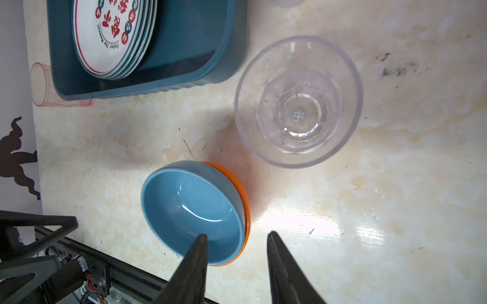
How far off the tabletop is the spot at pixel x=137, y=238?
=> Its height is 0.0 centimeters.
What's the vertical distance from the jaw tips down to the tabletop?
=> The tips are 13.1 centimeters up.
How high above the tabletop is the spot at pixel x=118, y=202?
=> It's 0.0 centimeters up.
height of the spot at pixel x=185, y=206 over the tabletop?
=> Its height is 4.7 centimeters.
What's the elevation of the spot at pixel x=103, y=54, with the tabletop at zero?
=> Its height is 3.2 centimeters.
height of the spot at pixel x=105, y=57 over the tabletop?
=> It's 3.3 centimeters up.
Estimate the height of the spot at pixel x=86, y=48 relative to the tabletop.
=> Its height is 3.8 centimeters.
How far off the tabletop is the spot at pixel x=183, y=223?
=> It's 5.1 centimeters up.
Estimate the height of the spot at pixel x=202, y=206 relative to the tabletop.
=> It's 4.2 centimeters up.
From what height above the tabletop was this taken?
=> The camera is at 21.2 centimeters.
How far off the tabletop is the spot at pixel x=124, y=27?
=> Its height is 3.2 centimeters.
